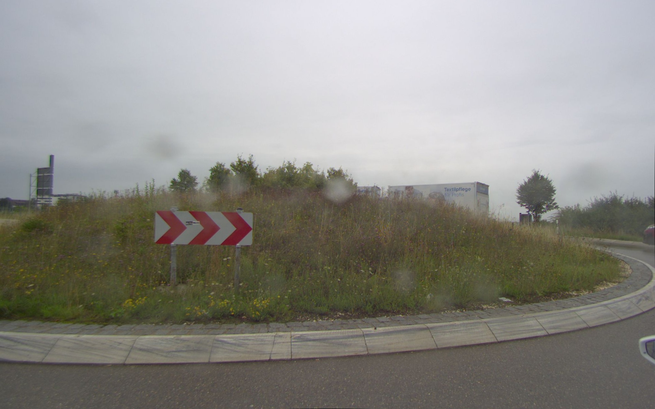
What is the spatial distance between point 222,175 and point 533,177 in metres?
32.4

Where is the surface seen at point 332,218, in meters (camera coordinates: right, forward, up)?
(0.07, 8.89, -0.30)

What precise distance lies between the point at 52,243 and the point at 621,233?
92.0ft

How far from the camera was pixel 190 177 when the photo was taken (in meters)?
41.3

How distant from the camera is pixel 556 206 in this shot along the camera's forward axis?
3100 cm

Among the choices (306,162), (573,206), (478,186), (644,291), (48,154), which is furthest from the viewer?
(573,206)

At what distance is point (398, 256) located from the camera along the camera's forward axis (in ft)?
22.2

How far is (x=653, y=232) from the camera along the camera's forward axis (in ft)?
51.9

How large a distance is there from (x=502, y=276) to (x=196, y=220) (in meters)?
5.45

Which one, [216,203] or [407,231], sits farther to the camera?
[407,231]

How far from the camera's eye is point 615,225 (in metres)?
26.4

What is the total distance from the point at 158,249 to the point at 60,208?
264 inches

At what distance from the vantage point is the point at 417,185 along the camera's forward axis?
26604 mm

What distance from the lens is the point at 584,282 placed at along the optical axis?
620cm

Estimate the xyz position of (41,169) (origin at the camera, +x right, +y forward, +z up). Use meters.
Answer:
(-23.70, 27.57, 2.97)

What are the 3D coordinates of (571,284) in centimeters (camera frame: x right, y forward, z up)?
(429, 597, -132)

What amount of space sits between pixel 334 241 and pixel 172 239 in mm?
2955

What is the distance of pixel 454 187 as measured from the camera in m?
24.5

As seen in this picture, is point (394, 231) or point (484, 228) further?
point (484, 228)

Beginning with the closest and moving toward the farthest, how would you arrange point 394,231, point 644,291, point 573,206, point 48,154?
point 644,291, point 394,231, point 48,154, point 573,206

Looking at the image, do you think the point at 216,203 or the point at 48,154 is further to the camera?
the point at 48,154

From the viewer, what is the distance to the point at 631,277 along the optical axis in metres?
6.69

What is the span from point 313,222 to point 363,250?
6.53 feet
